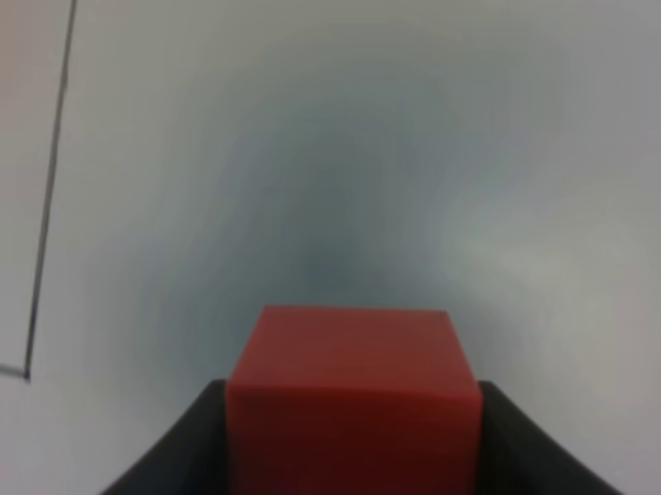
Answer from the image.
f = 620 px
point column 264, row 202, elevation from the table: 0.0 cm
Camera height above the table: 24.5 cm
